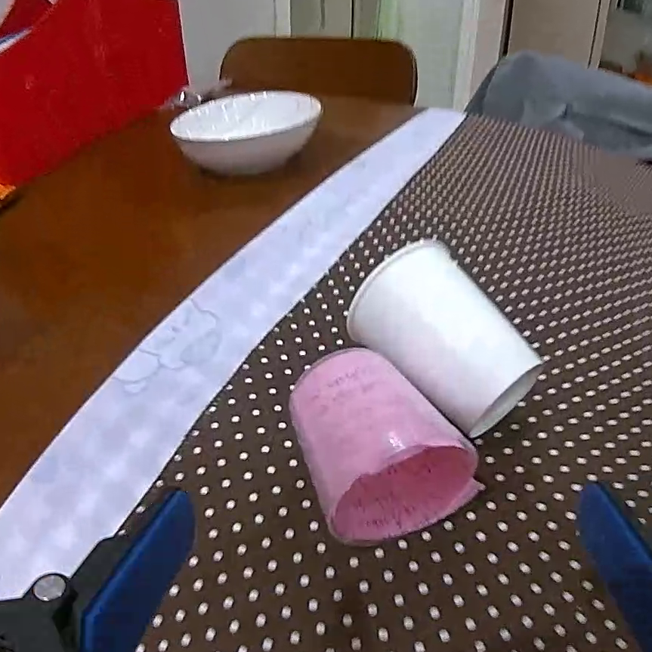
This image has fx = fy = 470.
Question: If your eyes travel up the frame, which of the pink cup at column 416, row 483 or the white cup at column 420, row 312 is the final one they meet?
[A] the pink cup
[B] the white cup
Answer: B

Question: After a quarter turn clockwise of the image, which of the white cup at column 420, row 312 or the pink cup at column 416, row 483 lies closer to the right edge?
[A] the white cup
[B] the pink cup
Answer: A

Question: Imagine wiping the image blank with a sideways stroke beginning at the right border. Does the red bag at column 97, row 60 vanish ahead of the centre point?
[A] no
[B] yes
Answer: A

